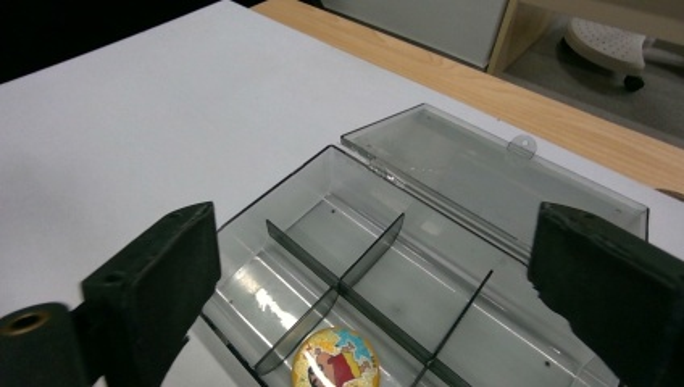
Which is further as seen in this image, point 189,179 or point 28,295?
point 189,179

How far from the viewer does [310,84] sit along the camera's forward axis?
0.351 m

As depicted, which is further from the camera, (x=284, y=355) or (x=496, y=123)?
(x=496, y=123)

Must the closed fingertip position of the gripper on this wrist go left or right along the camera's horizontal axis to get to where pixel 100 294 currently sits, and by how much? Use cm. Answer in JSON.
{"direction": "left", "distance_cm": 4.7}

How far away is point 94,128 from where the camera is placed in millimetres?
312

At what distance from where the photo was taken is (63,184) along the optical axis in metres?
0.268

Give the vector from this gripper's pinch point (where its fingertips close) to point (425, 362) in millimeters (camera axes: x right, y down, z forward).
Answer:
(32, 77, 60)

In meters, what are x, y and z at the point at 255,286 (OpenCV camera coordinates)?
(-0.051, 0.056, 0.210)

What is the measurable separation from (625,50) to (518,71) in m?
0.380

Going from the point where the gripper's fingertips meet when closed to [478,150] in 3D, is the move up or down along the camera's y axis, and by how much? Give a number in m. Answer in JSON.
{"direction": "up", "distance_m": 0.040}

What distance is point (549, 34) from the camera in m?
1.692

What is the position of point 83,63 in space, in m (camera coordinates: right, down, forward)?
(-0.285, -0.143, 0.383)

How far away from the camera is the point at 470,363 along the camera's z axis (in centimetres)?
18.0

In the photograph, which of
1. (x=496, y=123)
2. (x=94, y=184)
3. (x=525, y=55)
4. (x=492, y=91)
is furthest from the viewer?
(x=525, y=55)

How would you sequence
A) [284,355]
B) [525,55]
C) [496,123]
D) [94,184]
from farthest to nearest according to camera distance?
[525,55]
[496,123]
[94,184]
[284,355]

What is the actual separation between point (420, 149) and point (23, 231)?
28.5cm

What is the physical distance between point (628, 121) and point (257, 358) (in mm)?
1565

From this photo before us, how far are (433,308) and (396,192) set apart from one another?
6.9 centimetres

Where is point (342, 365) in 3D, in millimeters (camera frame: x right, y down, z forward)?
(1, 86, 174)

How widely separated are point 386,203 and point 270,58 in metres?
0.248

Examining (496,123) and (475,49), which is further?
(475,49)

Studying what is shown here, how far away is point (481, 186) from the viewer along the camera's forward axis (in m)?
0.254

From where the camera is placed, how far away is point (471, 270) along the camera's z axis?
204 millimetres

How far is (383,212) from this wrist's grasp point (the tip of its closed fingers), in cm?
12.0

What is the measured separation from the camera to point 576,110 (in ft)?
1.156

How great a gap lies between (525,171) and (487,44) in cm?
125.4

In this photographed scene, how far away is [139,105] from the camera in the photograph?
33.2 cm
